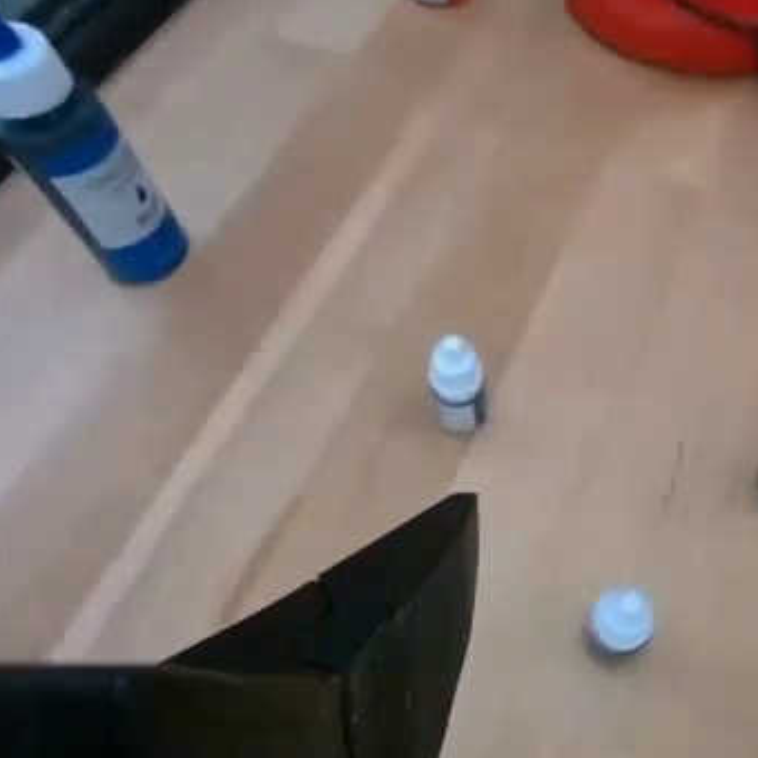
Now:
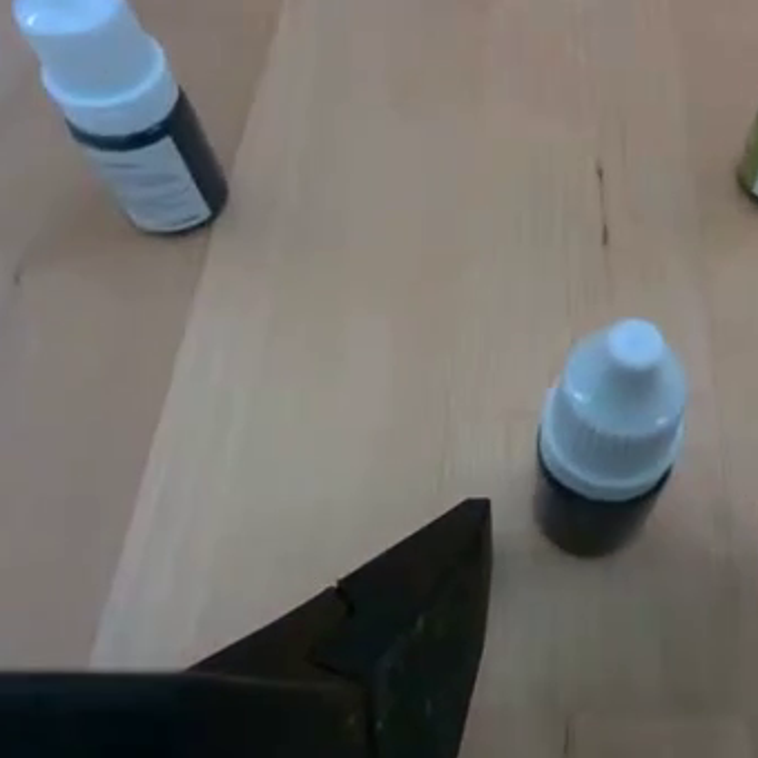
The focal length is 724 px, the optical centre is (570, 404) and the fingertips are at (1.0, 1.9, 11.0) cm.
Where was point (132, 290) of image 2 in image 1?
[432, 459]
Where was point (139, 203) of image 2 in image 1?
[448, 420]
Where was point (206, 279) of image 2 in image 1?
[466, 458]
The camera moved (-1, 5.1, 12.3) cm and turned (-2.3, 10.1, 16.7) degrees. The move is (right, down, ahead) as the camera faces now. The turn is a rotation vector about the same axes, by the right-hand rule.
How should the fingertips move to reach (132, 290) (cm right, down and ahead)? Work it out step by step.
Same point in image 1: (432, 459)
Lens distortion: small
Without the rotation = (432, 459) rotated by (2.3, -10.1, -16.7) degrees = (315, 490)
Shift in y = 490 − 290 = 200 px
Pixels from centre = 490 − 404 = 86 px
Depth = (focal length × move down − pixels from centre × move ahead) ÷ shift = (724 × 5.1 − 86 × 12.3) ÷ 200 = (3692.4 − 1057.8) ÷ 200 = 2634.6 ÷ 200 = 13.2 cm
Right of the camera = (x − centre x) × depth ÷ focal length = (132 − 570) × 13.2 ÷ 724 = -8.0 cm
Down from the camera = (y − centre y) × depth ÷ focal length = (290 − 404) × 13.2 ÷ 724 = -2.1 cm
From the fingertips = (right, down, depth) − fingertips = (-8.0, -2.1, 13.2) − (1.0, 1.9, 11.0) = (-9.0, -4.0, 2.2) cm
Would closing now pinch that exact spot? no
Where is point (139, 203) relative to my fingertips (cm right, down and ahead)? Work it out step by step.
Same point in image 1: (448, 420)
Lens distortion: small
Without the rotation = (448, 420) rotated by (2.3, -10.1, -16.7) degrees = (319, 446)
Shift in y = 446 − 203 = 243 px
Pixels from centre = 446 − 404 = 42 px
Depth = (focal length × move down − pixels from centre × move ahead) ÷ shift = (724 × 5.1 − 42 × 12.3) ÷ 243 = (3692.4 − 516.6) ÷ 243 = 3175.8 ÷ 243 = 13.1 cm
Right of the camera = (x − centre x) × depth ÷ focal length = (139 − 570) × 13.1 ÷ 724 = -7.8 cm
Down from the camera = (y − centre y) × depth ÷ focal length = (203 − 404) × 13.1 ÷ 724 = -3.6 cm
From the fingertips = (right, down, depth) − fingertips = (-7.8, -3.6, 13.1) − (1.0, 1.9, 11.0) = (-8.8, -5.5, 2.1) cm
Would closing now pinch that exact spot? no
